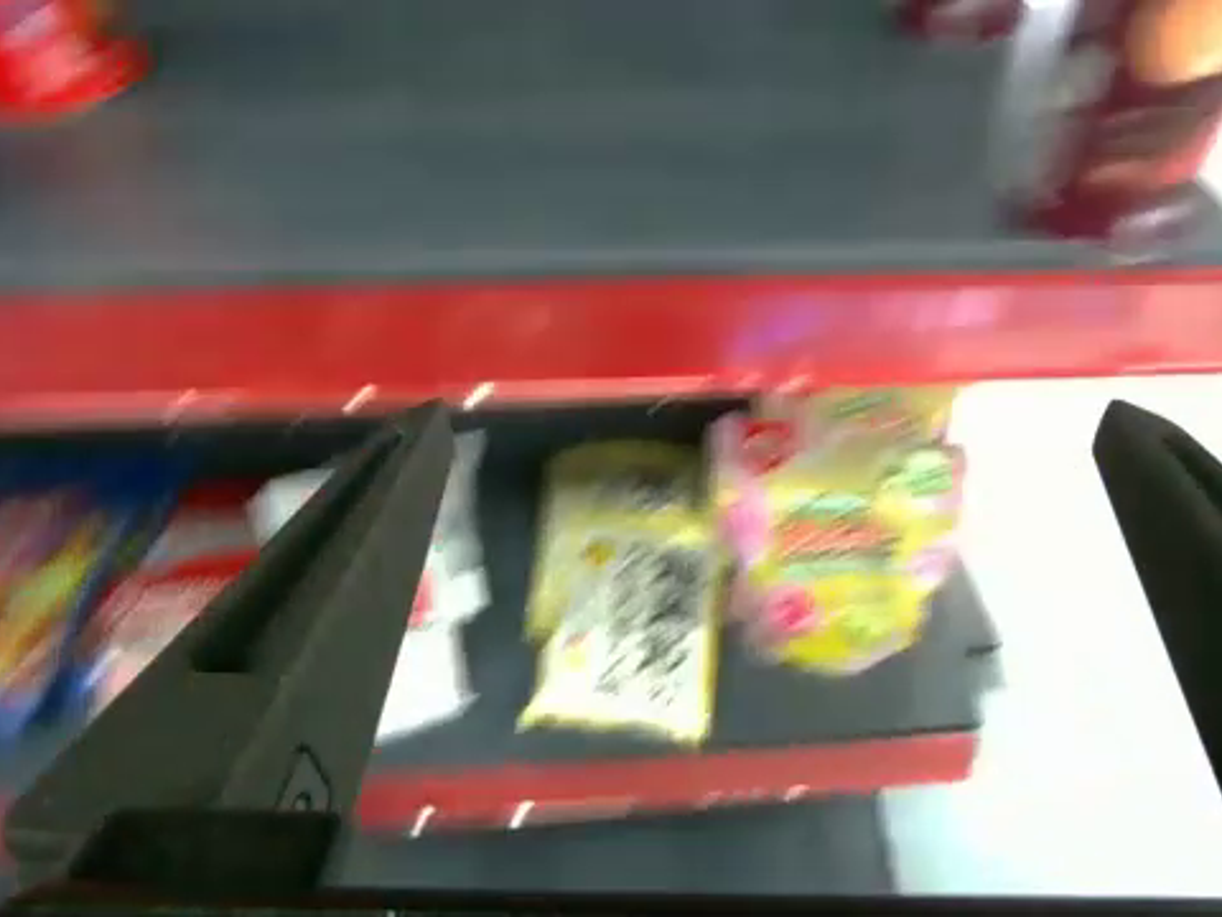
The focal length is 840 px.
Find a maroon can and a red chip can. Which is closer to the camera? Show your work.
Maroon can: pixel (1157, 59), depth ≈ 24.6 cm
Red chip can: pixel (31, 59), depth ≈ 34.2 cm
Depths: 24.6 < 34.2
Closer to the camera: maroon can
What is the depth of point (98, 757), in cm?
6.9
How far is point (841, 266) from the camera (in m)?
0.286
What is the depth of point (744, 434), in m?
0.561
